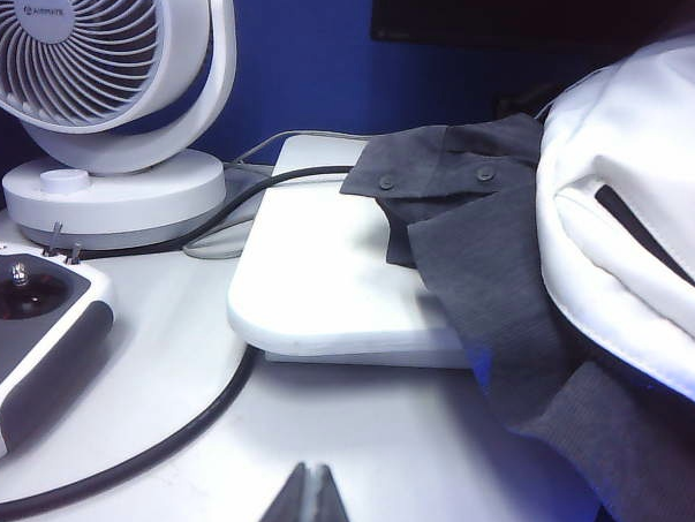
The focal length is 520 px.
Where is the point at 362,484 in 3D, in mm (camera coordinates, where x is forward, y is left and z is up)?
(275, -8, -117)

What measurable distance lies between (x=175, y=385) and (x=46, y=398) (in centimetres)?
7.0

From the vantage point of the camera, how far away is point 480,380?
0.788 feet

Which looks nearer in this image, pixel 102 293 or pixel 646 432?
pixel 646 432

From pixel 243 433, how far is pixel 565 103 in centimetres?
28.2

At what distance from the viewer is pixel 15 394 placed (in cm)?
27.4

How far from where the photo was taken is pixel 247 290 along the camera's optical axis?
0.33 metres

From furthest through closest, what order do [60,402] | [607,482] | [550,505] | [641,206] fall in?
[60,402] → [550,505] → [641,206] → [607,482]

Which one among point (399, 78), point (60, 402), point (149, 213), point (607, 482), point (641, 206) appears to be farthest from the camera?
point (399, 78)

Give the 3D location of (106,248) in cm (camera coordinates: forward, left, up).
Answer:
(47.7, 21.5, 1.1)

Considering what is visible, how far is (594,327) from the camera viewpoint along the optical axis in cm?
21.5

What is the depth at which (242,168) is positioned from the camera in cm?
67.1

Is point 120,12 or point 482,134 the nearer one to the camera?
point 482,134

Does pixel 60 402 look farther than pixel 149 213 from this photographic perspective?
No

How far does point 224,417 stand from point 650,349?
22.8 centimetres

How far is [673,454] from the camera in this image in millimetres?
210

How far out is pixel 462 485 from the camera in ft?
0.90

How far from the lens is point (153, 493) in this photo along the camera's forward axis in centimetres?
26.6

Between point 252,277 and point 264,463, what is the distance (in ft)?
0.39

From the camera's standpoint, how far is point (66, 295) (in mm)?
336

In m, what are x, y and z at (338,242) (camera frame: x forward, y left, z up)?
(0.398, 0.007, 0.014)

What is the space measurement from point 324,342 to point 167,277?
0.685 ft

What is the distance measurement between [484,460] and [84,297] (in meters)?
0.26
